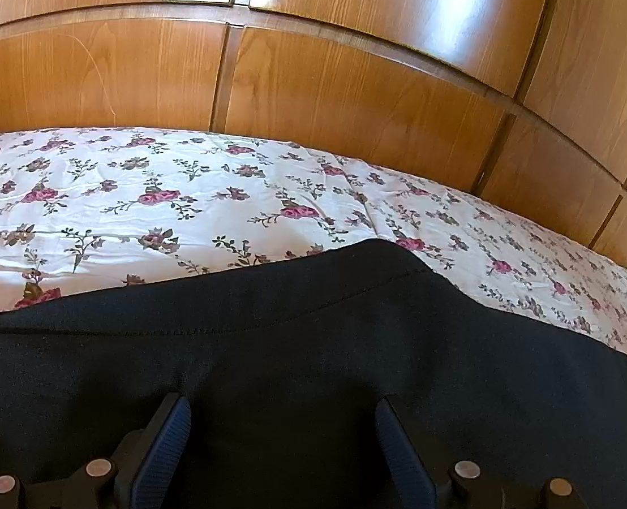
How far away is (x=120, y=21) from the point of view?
0.301 metres

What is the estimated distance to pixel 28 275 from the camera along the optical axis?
0.493 feet

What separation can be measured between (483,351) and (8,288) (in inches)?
10.14

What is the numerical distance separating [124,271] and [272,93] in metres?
0.309

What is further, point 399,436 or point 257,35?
point 257,35

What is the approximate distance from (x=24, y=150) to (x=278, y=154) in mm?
285

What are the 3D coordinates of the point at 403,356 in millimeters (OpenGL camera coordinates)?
(39, -43, -140)

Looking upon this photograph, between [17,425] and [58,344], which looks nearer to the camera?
[17,425]

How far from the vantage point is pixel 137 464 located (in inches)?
2.48

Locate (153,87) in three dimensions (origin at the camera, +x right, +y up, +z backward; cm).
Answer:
(-19.2, 21.6, -36.4)

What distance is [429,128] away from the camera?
43.9cm

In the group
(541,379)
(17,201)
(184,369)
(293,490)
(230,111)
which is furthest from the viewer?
(230,111)

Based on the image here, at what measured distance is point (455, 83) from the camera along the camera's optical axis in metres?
0.401

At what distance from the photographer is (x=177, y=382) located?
111 mm

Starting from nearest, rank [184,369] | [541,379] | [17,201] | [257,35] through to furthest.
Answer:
[184,369], [541,379], [17,201], [257,35]

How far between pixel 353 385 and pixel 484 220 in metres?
0.330

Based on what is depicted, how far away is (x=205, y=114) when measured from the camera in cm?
39.8

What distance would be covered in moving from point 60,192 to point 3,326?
6.35 inches

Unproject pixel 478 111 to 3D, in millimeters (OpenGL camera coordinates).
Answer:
(236, 210, -425)

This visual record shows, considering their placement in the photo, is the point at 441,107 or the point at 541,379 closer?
the point at 541,379

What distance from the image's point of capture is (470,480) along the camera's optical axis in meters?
0.064

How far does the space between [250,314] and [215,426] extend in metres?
0.051

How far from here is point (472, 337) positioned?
0.502 ft
